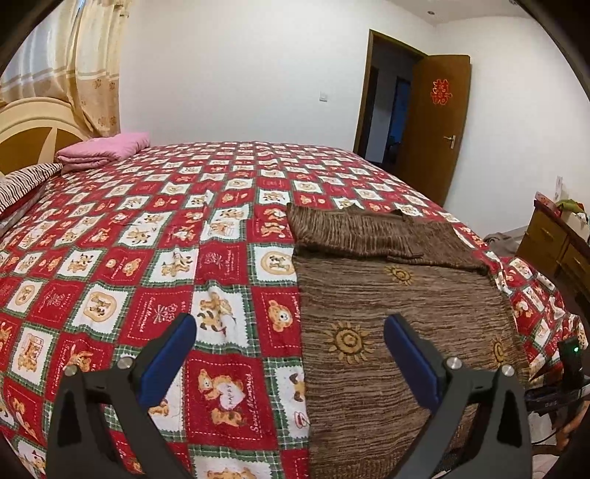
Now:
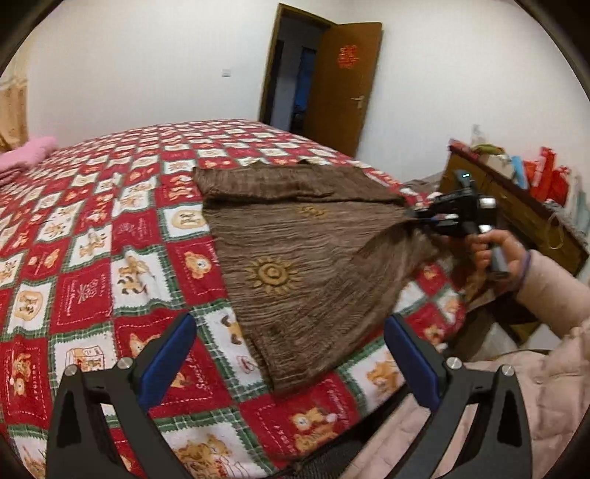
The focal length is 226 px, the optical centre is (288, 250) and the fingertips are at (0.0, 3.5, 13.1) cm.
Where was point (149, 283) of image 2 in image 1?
[229, 326]
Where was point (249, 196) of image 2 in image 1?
[342, 249]
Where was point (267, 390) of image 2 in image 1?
[311, 445]
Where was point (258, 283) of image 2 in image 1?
[333, 348]
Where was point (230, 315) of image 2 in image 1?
[299, 374]
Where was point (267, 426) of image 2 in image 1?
[298, 473]
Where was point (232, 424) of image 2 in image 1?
[270, 465]
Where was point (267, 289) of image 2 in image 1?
[339, 355]
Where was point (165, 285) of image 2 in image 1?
[244, 330]
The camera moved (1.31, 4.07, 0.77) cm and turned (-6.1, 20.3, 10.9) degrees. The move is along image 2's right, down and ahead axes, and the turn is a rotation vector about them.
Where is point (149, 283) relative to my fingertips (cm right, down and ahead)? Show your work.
In image 1: (229, 326)
Lens distortion: significant, but it mostly cancels in the depth
Corrected for the turn = (229, 326) rotated by (6.1, -20.3, -10.9) degrees = (151, 329)
Disparity in y = 329 − 283 = 46 px
Pixels from centre = 329 − 250 = 79 px
Depth = (focal length × move down − pixels from centre × move ahead) / disparity = (226 × 4.07 − 79 × 0.77) / 46 = (919.82 − 60.83) / 46 = 858.99 / 46 = 18.7 cm
Right of the camera ≈ -13.4 cm
Down from the camera ≈ 3.2 cm
Offset = (right, down, depth) − fingertips = (-13.4, 3.2, 18.7) − (0.0, 3.5, 13.1) = (-13.4, -0.3, 5.6) cm
Between the fingers? no
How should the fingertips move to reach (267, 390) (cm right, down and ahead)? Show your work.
In image 1: (311, 445)
Lens distortion: too large to triangulate
Depth ≈ 15.1 cm
Right of the camera ≈ -1.6 cm
Down from the camera ≈ 10.8 cm
Offset = (right, down, depth) − fingertips = (-1.6, 10.8, 15.1) − (0.0, 3.5, 13.1) = (-1.6, 7.3, 2.0) cm
Between the fingers? no
